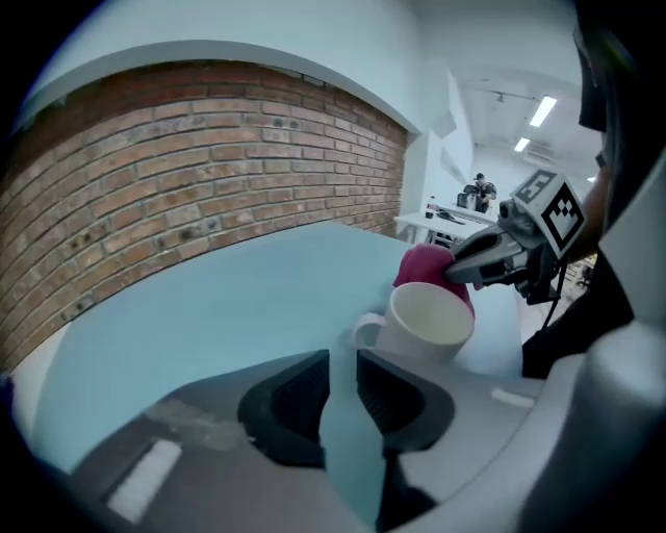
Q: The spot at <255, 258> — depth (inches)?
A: 16.3
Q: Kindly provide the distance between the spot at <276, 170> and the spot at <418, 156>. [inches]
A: 43.9
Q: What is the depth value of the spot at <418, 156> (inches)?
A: 38.8
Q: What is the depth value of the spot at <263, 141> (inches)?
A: 17.0
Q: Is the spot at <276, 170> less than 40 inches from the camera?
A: Yes.
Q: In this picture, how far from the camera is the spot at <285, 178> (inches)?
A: 21.9
